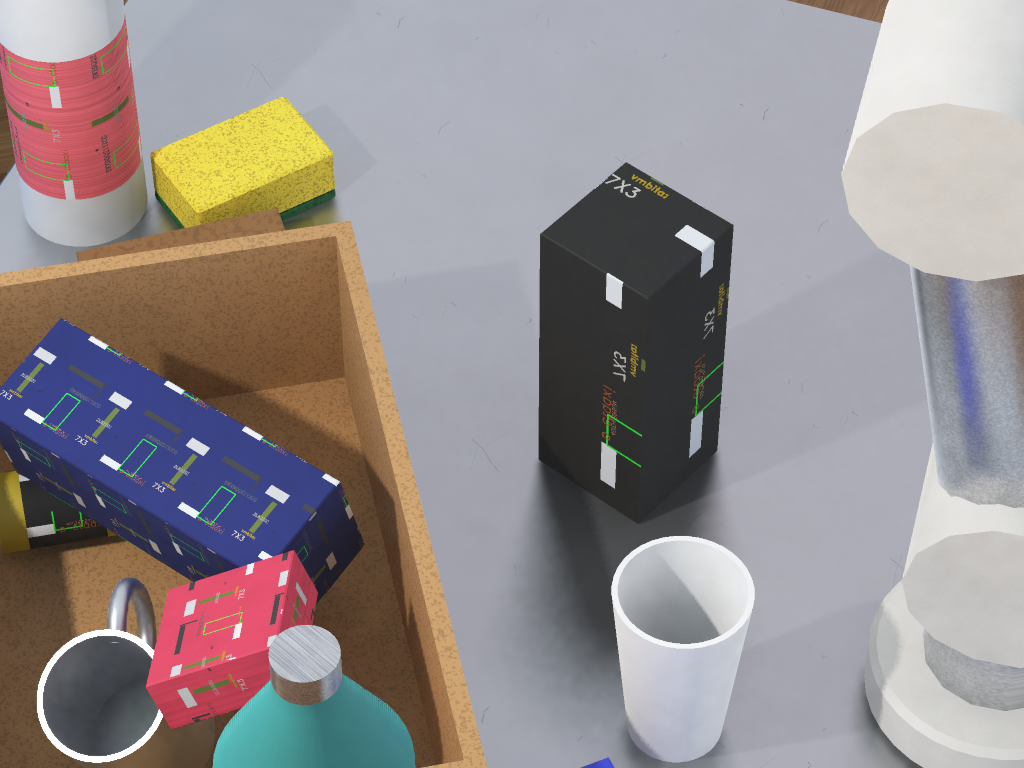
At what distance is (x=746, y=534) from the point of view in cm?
174.1

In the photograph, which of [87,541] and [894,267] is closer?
[87,541]

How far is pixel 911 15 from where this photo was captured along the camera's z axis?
1.358 meters

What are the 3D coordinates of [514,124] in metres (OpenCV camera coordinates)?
(0.002, -0.163, 1.963)

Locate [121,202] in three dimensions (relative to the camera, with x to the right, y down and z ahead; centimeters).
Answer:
(-23.5, -10.9, 187.9)

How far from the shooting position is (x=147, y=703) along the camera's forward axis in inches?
64.22

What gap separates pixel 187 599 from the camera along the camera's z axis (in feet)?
5.125

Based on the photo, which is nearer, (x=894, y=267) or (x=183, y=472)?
(x=183, y=472)

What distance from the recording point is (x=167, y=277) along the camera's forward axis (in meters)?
1.725

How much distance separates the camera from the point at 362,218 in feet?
6.257

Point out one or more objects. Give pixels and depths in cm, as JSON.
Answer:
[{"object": "mug", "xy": [114, 696], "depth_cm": 163.5}]

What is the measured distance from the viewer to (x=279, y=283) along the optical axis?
5.732 feet

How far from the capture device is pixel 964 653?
5.128 ft

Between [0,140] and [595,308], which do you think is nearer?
[595,308]

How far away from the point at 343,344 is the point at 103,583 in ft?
0.651

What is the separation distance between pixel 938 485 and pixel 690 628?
0.170 meters

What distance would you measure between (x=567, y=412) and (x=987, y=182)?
1.465 feet

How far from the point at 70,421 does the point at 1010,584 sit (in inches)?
19.56
